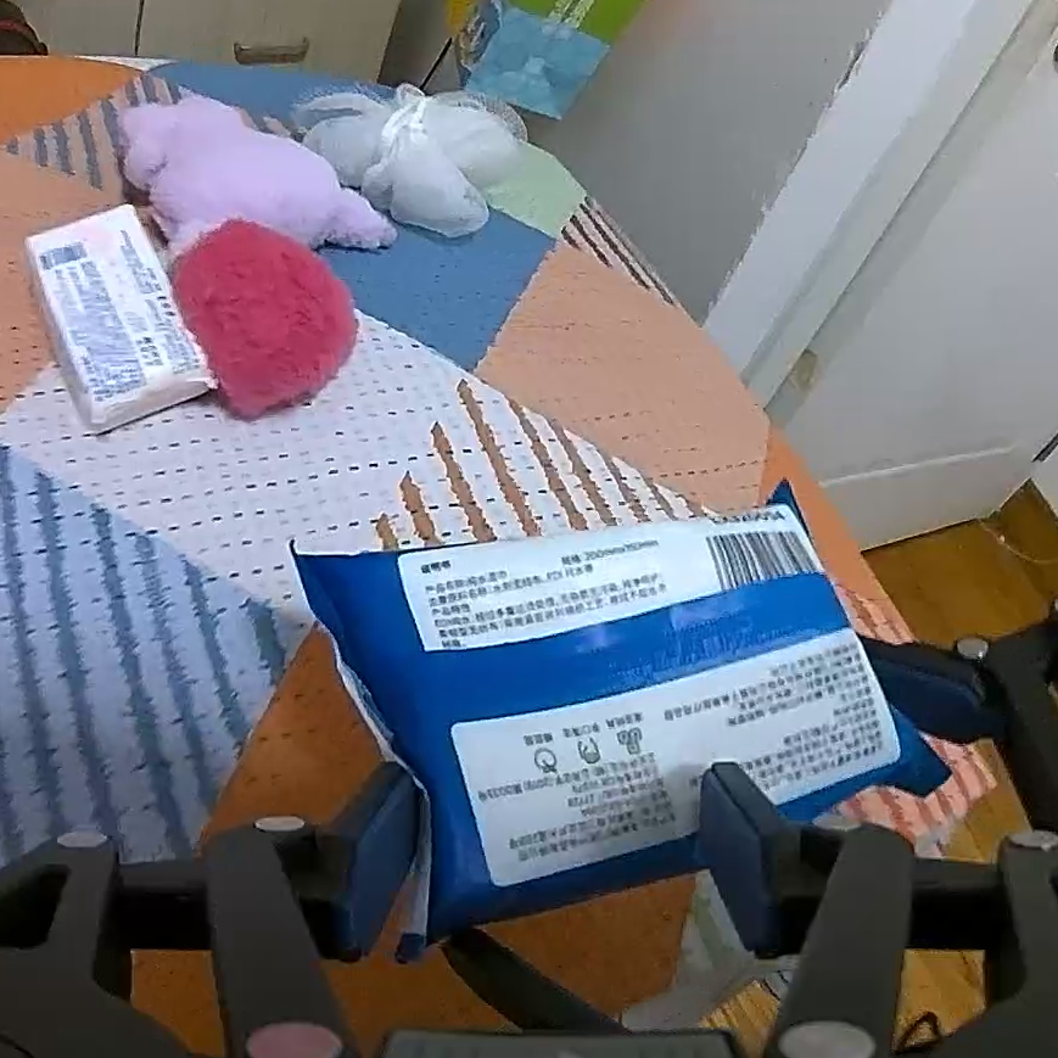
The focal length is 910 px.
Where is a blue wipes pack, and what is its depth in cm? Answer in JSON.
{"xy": [619, 697], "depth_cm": 17.3}
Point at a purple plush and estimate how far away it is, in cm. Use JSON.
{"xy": [241, 172], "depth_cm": 29.2}
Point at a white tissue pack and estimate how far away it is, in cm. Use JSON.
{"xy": [113, 313], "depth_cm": 24.9}
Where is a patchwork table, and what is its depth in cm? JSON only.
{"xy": [56, 574], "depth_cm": 22.3}
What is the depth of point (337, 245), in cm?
34.4
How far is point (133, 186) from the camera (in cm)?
32.2
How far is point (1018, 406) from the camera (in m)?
1.18
